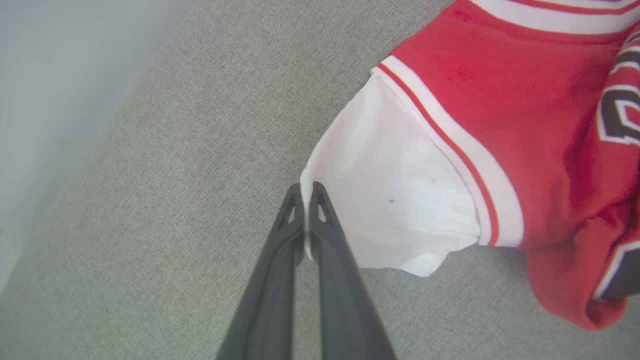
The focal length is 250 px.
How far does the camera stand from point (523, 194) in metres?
0.13

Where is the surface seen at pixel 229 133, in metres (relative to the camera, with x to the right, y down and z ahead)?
(-0.064, -0.028, 0.177)

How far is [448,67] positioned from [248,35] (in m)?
0.14

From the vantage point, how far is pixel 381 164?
0.14 metres

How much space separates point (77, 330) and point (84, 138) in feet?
0.53

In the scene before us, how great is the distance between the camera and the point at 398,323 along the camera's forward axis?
0.508ft

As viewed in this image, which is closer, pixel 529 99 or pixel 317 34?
pixel 529 99

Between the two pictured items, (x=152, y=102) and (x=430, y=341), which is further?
(x=152, y=102)

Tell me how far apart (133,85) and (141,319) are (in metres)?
0.19

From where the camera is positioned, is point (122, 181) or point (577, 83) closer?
point (577, 83)

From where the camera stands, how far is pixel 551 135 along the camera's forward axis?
12.9 cm

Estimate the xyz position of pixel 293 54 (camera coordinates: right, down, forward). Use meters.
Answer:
(-0.018, -0.085, 0.175)

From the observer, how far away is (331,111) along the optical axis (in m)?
0.17

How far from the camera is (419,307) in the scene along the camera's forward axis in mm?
154

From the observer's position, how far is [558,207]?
0.12 metres

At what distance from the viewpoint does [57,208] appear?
0.664 feet

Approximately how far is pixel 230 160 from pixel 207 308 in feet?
0.35

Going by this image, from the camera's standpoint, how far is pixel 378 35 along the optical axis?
0.548 feet

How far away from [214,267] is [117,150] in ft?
0.42

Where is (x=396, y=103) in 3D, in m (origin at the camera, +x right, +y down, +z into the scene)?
(0.049, -0.043, 0.152)

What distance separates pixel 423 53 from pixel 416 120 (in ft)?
0.15
